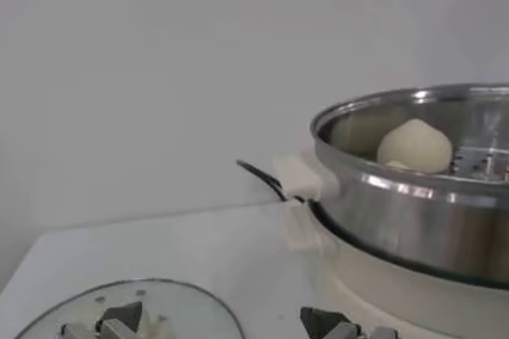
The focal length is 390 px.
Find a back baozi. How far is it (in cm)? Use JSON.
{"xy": [414, 145], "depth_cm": 41.0}
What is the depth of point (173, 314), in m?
0.484
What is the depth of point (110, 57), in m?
0.595
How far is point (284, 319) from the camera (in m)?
0.462
